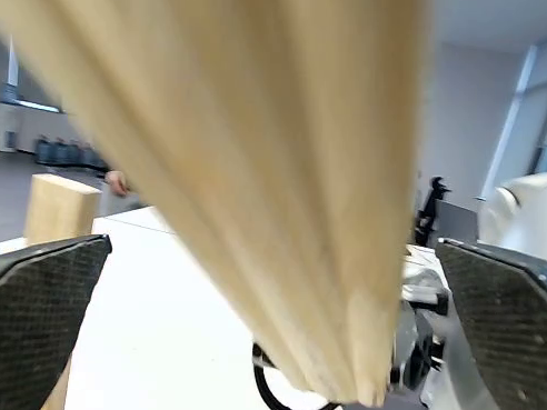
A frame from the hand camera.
Query: The surface at (45, 273) — depth?
[a] 35 cm
[b] 4 cm
[c] 8 cm
[d] 16 cm
Result: [c]
Query: Say how far the surface at (45, 273) is from the surface at (30, 379).
[a] 1 cm
[b] 2 cm
[c] 7 cm
[d] 4 cm
Result: [b]
Query: Who's closer to the camera, the surface at (30, 379) or the surface at (455, 247)?
[a] the surface at (30, 379)
[b] the surface at (455, 247)
Result: [a]
Query: Give the depth of the surface at (520, 299) relative to the camera.
[a] 52 cm
[b] 13 cm
[c] 26 cm
[d] 7 cm
Result: [d]
Query: For this image, determine the depth of the surface at (543, 300).
[a] 4 cm
[b] 9 cm
[c] 3 cm
[d] 6 cm
Result: [d]
Query: how far is it the surface at (520, 299) to the surface at (455, 247)
[a] 1 cm
[b] 3 cm
Result: [b]
